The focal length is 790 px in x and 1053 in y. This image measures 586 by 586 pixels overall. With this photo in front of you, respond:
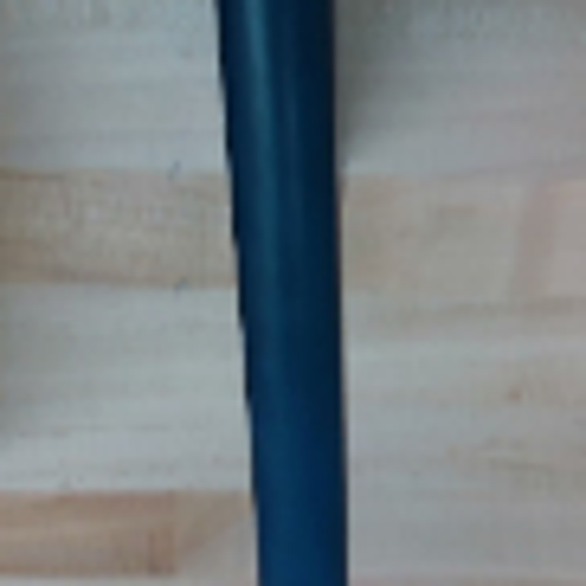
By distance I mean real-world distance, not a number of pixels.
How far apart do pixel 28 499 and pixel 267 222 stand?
24.6 cm

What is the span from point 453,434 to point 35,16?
20.0cm

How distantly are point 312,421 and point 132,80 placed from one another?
166 millimetres

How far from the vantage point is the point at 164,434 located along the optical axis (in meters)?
0.34

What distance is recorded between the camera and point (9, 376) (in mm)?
328

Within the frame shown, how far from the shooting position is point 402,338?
1.030 feet

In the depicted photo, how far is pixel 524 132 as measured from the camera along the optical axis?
284 millimetres

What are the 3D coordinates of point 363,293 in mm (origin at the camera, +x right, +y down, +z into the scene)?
(28, 0, 308)

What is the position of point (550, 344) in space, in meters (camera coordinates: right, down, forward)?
(0.102, 0.015, 0.313)

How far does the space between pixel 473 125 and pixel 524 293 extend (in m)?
0.06

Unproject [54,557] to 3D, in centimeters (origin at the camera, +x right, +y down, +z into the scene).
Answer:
(-10.4, 8.7, 35.7)

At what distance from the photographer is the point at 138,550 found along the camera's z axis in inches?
13.94

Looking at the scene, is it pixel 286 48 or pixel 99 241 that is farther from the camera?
pixel 99 241

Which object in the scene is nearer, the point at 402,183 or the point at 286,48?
the point at 286,48

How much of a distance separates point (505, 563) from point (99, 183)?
0.691 feet

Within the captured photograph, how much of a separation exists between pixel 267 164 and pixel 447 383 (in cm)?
20.1

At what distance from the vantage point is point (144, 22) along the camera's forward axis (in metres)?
0.28

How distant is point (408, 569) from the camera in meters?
0.35

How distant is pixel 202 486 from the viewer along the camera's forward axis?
34.2 cm

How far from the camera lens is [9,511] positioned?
0.35m

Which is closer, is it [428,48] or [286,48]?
[286,48]
